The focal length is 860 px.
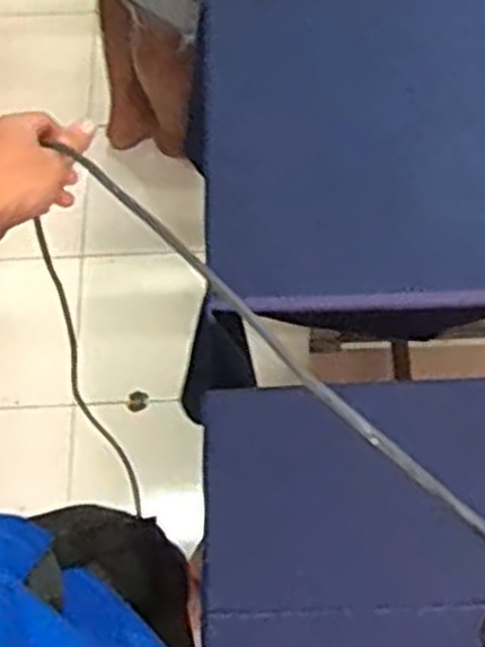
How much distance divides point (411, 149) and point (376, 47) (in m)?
0.11

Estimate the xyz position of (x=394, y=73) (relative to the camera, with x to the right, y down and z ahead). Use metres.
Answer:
(0.145, -0.237, 0.809)

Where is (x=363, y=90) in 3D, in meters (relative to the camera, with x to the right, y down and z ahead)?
(0.116, -0.222, 0.816)

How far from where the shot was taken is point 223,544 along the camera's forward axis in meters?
0.67

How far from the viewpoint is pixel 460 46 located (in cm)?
81.2

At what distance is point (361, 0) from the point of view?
0.83 metres

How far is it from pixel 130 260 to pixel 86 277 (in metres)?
0.10

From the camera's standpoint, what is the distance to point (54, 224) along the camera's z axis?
177.9 centimetres

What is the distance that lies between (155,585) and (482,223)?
43.1cm

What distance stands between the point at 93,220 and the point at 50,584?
1.33 m

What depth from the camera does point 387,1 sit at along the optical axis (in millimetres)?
828

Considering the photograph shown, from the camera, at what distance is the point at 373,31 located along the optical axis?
0.82 meters

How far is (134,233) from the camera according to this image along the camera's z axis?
5.989 ft

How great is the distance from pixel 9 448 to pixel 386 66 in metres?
1.14

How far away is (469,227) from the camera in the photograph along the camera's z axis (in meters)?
0.78

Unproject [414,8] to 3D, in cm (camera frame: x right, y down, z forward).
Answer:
(16.7, -30.4, 82.2)

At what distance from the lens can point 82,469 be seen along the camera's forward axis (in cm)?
164.8
